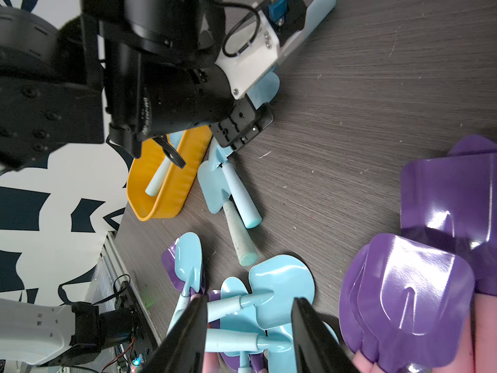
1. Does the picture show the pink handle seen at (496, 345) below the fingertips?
yes
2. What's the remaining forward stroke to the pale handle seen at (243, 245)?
14.8 centimetres
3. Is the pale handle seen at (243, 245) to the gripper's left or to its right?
left
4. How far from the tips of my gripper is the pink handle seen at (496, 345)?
17.2 centimetres
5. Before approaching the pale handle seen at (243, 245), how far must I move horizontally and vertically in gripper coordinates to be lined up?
1.3 centimetres to the left; 9.4 centimetres down
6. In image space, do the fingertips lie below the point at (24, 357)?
no
